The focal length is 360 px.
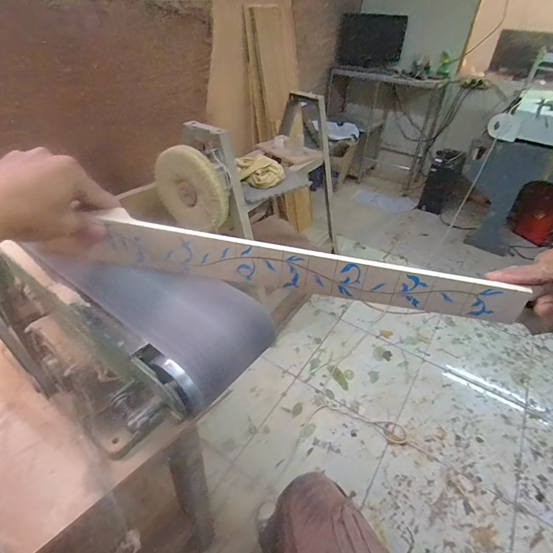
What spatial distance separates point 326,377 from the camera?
1.441 meters

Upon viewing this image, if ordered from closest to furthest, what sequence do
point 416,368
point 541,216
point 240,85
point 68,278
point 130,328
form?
point 130,328
point 68,278
point 416,368
point 240,85
point 541,216

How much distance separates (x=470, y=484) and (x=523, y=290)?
1.120 metres

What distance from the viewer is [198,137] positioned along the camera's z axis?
111.6cm

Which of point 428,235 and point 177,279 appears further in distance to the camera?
point 428,235

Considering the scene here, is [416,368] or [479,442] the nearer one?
[479,442]

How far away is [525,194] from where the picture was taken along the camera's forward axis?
6.363 ft

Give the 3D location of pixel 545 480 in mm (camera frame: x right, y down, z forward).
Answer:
(874, 660, 1173)

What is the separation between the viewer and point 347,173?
8.554ft

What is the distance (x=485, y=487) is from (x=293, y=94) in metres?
1.609

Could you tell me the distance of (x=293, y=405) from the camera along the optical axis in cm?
134.5

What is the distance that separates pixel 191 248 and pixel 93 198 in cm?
10.9

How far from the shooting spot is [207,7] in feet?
3.688

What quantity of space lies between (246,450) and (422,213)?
6.406ft

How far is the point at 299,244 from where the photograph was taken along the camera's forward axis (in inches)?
71.19

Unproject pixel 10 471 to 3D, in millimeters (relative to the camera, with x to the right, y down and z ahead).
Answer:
(-346, 254, 475)

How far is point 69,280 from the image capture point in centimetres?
37.4

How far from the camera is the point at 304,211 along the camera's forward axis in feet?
7.123

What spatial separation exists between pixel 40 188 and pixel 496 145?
215.1 cm

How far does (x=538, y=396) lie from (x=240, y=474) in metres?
1.189

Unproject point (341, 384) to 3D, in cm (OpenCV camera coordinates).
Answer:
(25.7, 42.4, 142.4)

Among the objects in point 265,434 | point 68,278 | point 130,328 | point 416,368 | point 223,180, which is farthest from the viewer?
point 416,368
